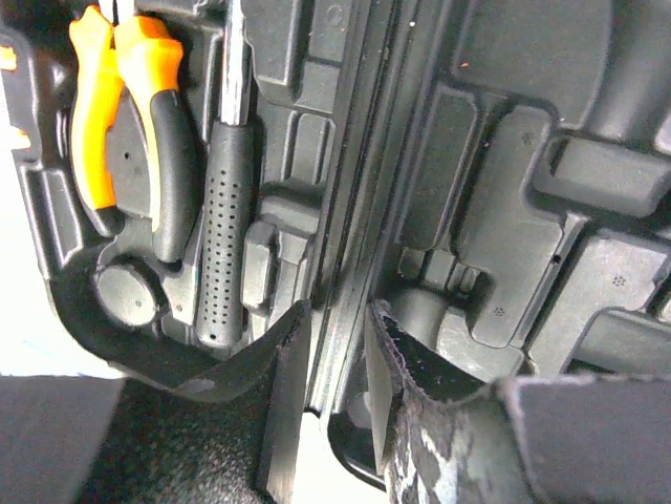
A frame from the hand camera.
what depth is the surface at [44, 173] at
Measure in inches. Round it. 7
Is the camera closer to the surface at [585, 40] than to the surface at [45, 43]? yes
What's the additional depth of the surface at [142, 314] compared with the surface at [221, 83]? Measure in inches. Round it. 2
Tell me: the surface at [471, 130] or the surface at [407, 318], which is nearer the camera? surface at [471, 130]
